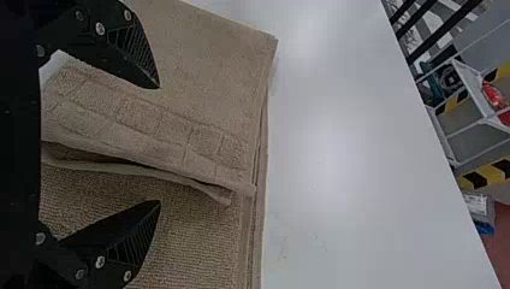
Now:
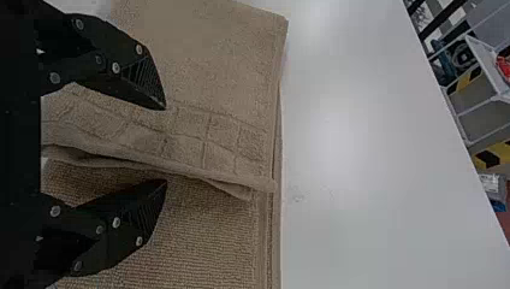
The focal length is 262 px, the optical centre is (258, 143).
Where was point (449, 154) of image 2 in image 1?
[441, 194]
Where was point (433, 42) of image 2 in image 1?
[422, 64]
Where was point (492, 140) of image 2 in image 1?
[480, 161]
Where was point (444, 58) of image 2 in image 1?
[432, 80]
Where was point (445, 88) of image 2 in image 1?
[433, 109]
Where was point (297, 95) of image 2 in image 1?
[287, 135]
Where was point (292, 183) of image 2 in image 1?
[280, 235]
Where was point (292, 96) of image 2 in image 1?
[282, 136]
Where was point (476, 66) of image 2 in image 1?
[463, 89]
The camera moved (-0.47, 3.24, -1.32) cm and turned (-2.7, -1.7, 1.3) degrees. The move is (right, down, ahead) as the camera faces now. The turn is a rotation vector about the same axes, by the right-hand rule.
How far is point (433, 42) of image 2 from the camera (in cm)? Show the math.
In image 1: (422, 64)
Lens distortion: small
With the camera's turn undone = (422, 64) rotated by (2.7, 1.7, -1.3) degrees = (434, 45)
Disparity in y = 45 - 42 = 3 px, too small to triangulate
Depth ≈ 239.5 cm
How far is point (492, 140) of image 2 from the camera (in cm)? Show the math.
In image 1: (480, 161)
Lens distortion: small
With the camera's turn undone = (480, 161) rotated by (2.7, 1.7, -1.3) degrees = (494, 144)
Disparity in y = 144 - 140 = 4 px, too small to triangulate
Depth ≈ 175.2 cm
